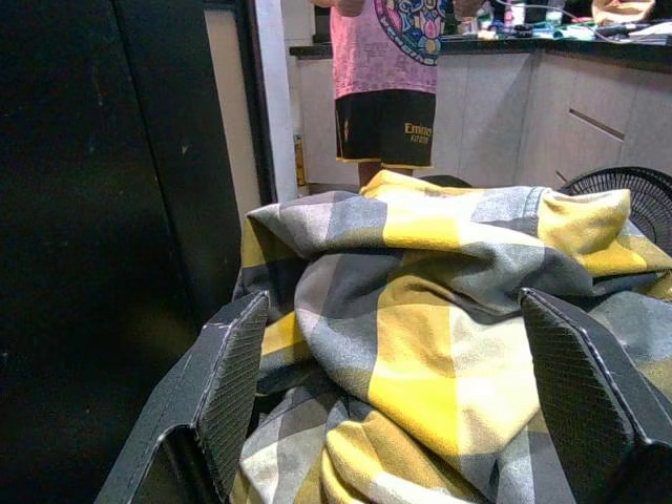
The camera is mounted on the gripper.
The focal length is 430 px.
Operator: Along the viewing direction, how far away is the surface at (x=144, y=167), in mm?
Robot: 234
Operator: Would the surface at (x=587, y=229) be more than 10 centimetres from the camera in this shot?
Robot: Yep
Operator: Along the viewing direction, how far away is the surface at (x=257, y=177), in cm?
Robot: 107.4
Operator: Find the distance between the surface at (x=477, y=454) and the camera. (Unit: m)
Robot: 0.143
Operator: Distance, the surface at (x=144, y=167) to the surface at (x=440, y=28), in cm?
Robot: 116.6
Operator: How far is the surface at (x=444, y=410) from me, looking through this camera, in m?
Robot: 0.159
